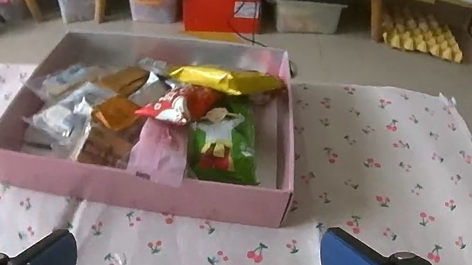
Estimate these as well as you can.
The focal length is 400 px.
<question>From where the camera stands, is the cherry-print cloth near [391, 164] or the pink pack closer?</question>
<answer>pink pack</answer>
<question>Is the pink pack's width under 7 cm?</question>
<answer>yes</answer>
